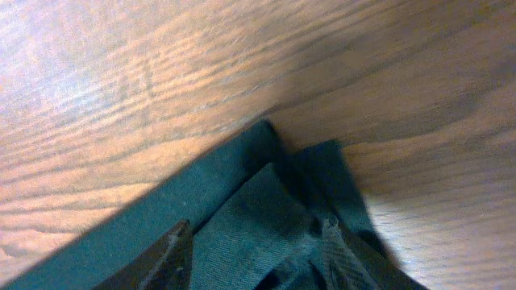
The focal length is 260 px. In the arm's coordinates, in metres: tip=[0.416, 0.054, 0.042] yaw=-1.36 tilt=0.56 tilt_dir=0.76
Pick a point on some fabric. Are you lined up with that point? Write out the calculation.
Fabric: at (269, 202)
Spot straight below the gripper: (282, 213)
Gap right in the picture ≈ -0.007 m
Gap up in the picture ≈ 0.005 m
Picture right, in the arm's axes = (cos(yaw), sin(yaw)) = (cos(-1.36), sin(-1.36)) = (0.209, -0.978)
Picture up, in the arm's axes = (-sin(yaw), cos(yaw)) = (0.978, 0.209)
Move = gap right × picture right + gap up × picture up = -0.007 × (0.209, -0.978) + 0.005 × (0.978, 0.209) = (0.003, 0.008) m
Goal = tip + move = (0.416, 0.054) + (0.003, 0.008) = (0.419, 0.062) m
Distance to move = √(0.003² + 0.008²) = 0.009 m
Lined up (within 0.02 m)? 0.009 < 0.02, so yes
